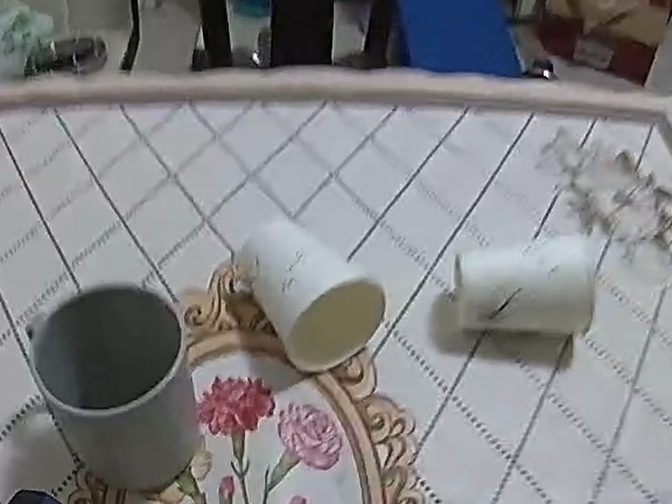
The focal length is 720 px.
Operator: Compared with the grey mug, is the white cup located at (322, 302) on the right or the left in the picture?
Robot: right
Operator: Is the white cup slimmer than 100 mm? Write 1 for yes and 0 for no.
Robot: 1
